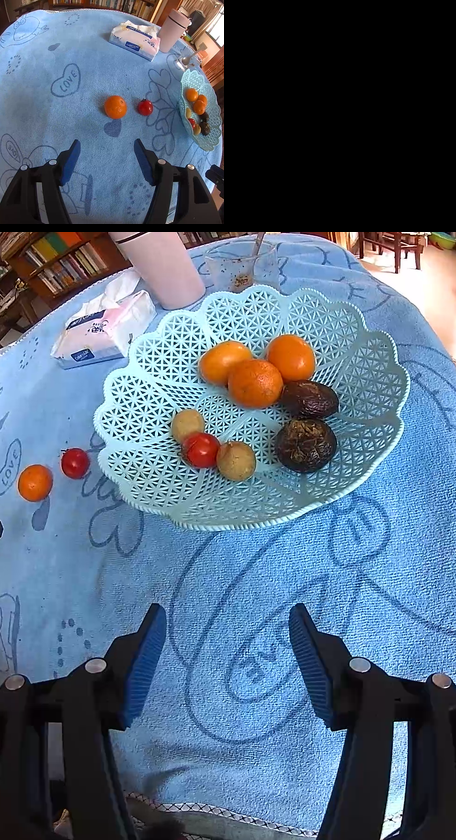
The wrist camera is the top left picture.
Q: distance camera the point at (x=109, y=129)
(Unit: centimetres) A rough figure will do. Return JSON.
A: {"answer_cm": 18}
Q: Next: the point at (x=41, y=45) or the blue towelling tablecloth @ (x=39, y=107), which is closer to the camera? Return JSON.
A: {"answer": "blue towelling tablecloth @ (x=39, y=107)"}
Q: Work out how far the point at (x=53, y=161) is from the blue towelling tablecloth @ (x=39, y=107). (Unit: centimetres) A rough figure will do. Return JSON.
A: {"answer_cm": 14}
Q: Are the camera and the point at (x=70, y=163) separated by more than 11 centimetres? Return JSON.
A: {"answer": false}
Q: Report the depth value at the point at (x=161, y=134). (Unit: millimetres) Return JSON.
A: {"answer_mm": 197}
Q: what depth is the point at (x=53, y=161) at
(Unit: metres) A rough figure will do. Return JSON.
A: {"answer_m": 0.07}
